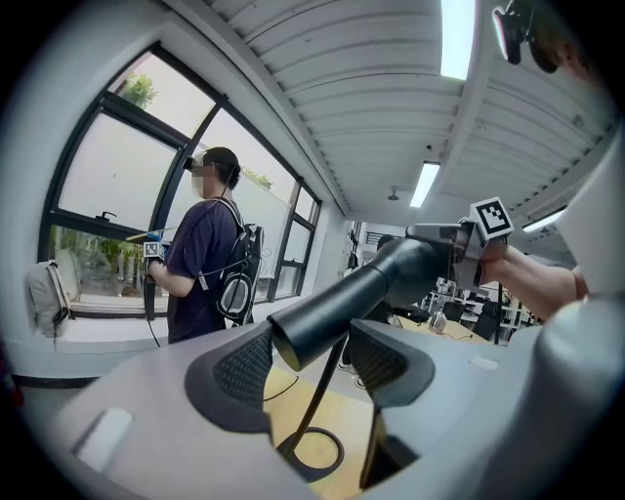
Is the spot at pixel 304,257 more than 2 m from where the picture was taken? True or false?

true

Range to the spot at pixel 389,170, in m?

2.09 m

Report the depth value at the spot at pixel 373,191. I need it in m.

2.89 m

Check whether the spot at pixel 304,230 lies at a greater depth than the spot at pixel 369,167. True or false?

true

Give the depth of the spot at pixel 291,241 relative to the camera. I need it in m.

2.61 m

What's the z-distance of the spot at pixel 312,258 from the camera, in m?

3.15 m

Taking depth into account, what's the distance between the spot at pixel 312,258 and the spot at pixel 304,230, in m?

0.62 m

